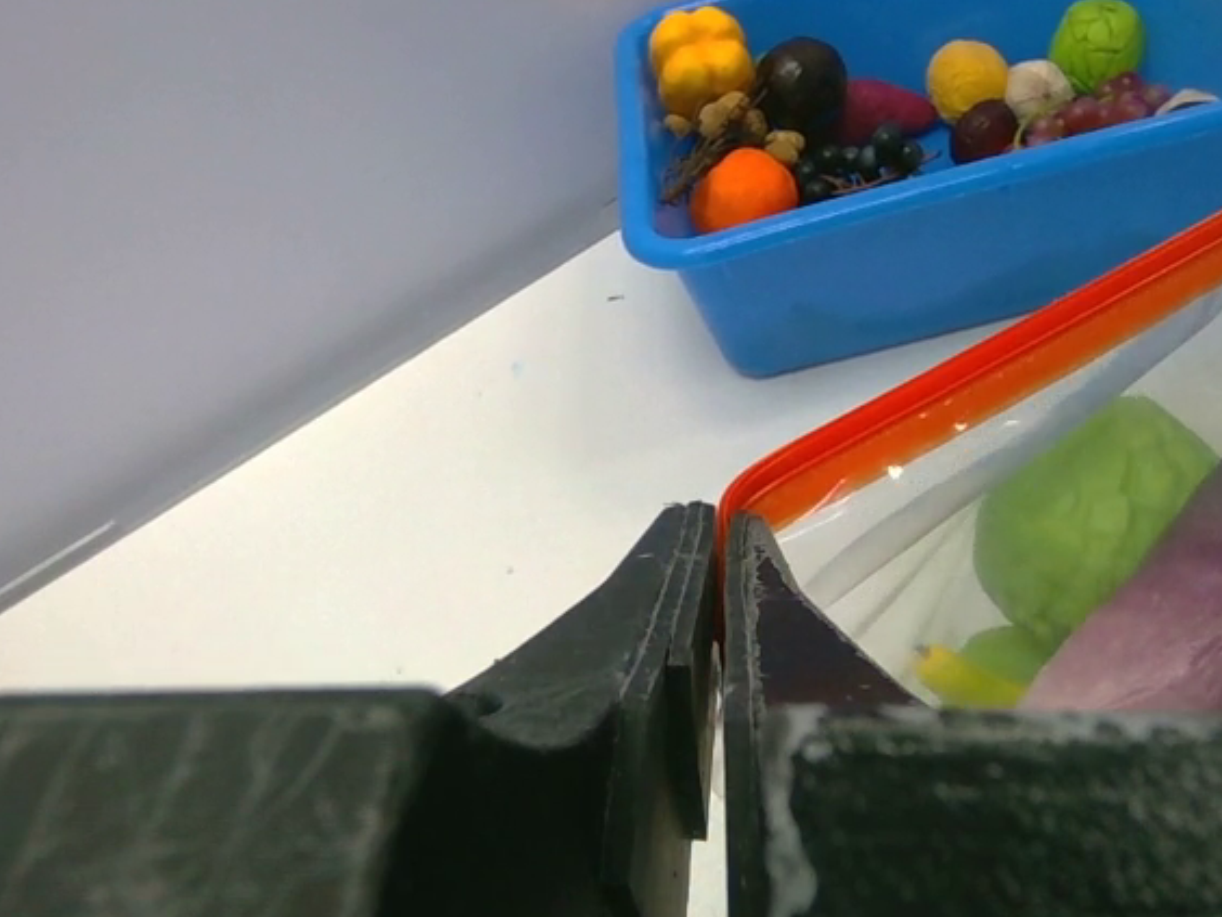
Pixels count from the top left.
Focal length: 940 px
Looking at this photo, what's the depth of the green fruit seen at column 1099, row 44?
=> 642 mm.
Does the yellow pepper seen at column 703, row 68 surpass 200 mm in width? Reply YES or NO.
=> NO.
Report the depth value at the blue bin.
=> 499 mm.
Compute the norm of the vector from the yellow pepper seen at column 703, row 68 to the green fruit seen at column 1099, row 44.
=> 275 mm.
